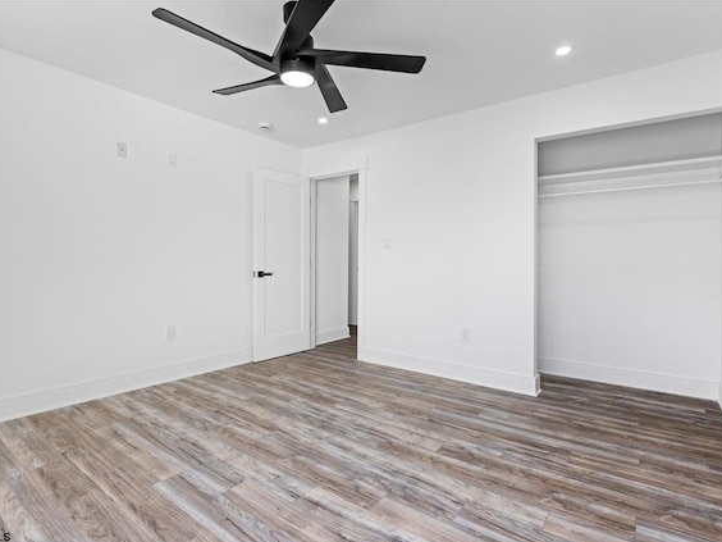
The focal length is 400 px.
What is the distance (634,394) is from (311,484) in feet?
9.43

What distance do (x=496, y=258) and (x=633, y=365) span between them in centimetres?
152

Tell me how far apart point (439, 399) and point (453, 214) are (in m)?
1.73

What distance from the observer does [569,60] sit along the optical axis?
282 cm

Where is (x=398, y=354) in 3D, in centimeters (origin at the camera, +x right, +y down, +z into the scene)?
(40, 88, 426)

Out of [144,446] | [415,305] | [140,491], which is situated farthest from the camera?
[415,305]

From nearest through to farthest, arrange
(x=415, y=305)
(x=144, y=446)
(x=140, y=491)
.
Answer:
(x=140, y=491)
(x=144, y=446)
(x=415, y=305)

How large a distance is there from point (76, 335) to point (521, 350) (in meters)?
3.65

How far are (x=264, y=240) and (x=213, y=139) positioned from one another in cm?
116

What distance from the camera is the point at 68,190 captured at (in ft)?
10.1

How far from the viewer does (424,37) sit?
2.54 metres

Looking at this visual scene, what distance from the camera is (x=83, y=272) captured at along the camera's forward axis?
3.18 m

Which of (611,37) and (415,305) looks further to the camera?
(415,305)

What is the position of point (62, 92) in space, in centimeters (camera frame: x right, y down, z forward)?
(-226, -135, 303)

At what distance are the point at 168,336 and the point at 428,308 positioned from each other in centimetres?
252

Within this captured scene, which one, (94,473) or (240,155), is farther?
(240,155)

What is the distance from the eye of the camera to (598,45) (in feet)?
8.57

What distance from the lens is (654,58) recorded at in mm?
2767

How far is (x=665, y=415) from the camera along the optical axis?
2.89 metres

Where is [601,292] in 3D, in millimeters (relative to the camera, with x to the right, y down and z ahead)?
(2215, 200, 3697)

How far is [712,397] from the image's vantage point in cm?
320

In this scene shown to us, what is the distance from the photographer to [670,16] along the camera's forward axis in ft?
7.55
